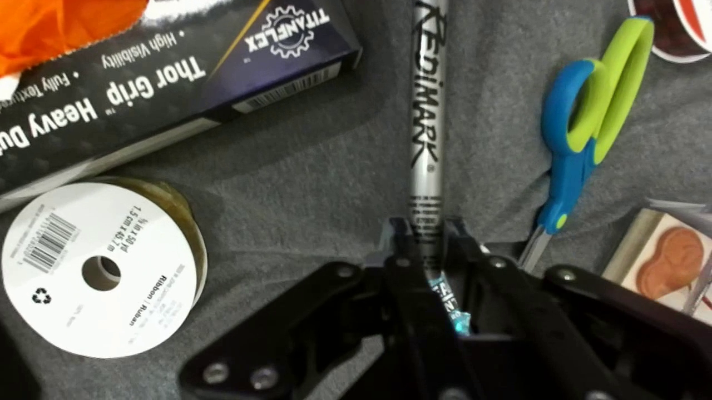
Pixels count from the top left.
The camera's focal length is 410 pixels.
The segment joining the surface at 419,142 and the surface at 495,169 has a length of 10.4 cm.
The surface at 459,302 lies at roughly 14.3 cm from the camera.
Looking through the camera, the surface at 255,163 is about 23.7 cm away.
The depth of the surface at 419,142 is 16.8 cm.
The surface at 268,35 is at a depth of 17.2 cm.
